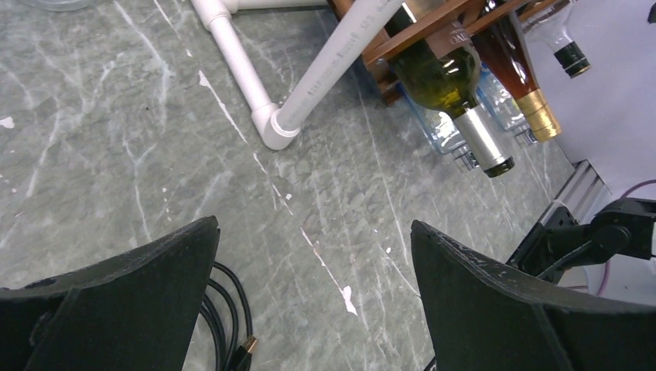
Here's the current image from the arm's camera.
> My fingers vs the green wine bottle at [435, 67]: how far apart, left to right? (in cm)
Right by 10.3 centimeters.
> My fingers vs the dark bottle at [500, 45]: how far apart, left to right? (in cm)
Right by 21.6 centimeters.
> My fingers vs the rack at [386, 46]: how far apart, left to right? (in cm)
Right by 5.3 centimeters.
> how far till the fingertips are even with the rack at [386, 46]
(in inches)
7.3 inches.
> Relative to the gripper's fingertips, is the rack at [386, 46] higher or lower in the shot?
Higher.
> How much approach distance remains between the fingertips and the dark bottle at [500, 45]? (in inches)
12.4 inches.
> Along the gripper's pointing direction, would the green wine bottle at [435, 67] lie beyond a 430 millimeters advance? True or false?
False.
